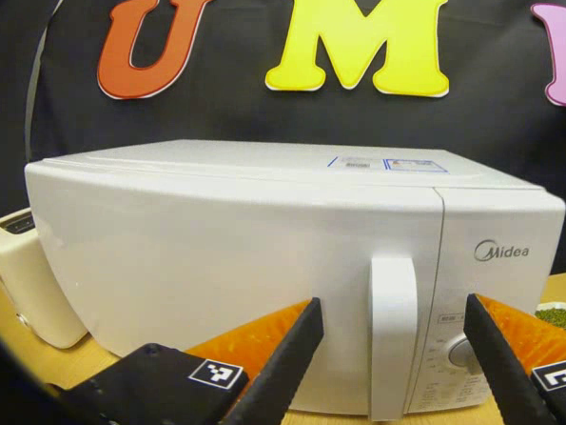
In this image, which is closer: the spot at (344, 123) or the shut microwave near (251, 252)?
the shut microwave near (251, 252)

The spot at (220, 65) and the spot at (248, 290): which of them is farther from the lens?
the spot at (220, 65)

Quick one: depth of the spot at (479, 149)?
roughly 445 millimetres

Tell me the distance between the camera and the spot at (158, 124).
roughly 565 millimetres

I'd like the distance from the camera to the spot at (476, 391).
roughly 149 millimetres

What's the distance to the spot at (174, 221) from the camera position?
roughly 154 millimetres

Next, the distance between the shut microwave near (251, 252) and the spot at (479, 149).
roughly 491 millimetres

